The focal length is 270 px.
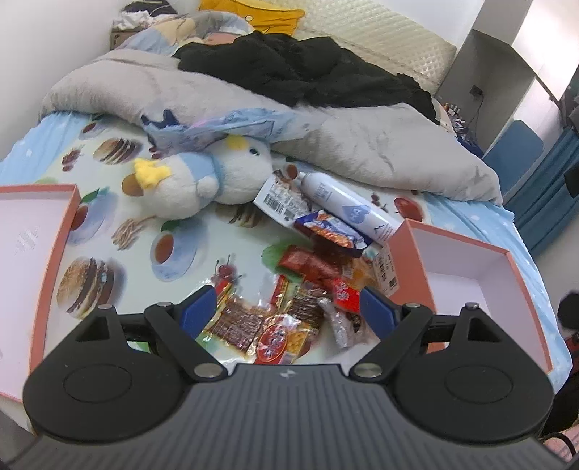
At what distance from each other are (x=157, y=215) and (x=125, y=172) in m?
0.154

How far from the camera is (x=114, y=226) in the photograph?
36.3cm

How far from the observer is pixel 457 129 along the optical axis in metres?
1.705

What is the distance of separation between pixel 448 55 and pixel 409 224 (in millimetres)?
1944

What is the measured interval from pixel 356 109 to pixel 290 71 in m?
0.221

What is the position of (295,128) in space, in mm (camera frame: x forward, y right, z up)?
(460, 12, 175)

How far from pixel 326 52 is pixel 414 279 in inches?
29.27

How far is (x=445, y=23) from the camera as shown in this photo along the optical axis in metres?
1.317

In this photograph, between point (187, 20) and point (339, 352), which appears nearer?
point (339, 352)

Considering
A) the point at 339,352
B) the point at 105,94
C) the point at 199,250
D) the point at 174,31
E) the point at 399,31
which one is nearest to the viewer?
the point at 339,352

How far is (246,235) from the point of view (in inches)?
17.32

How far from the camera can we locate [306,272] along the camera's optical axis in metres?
0.402

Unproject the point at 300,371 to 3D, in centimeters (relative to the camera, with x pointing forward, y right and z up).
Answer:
(6.0, 0.3, -3.6)

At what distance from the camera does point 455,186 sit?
687 millimetres

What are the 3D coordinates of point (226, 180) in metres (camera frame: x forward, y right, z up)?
(0.407, -0.096, 0.071)

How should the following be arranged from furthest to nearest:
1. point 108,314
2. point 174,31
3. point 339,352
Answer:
point 174,31
point 339,352
point 108,314

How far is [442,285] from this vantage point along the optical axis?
498 mm

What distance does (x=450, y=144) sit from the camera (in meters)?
0.778

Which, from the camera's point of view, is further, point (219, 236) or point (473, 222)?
point (473, 222)

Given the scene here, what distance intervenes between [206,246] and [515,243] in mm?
1053

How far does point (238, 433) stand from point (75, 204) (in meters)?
0.460

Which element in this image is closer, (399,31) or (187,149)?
(187,149)

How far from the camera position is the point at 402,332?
0.078m
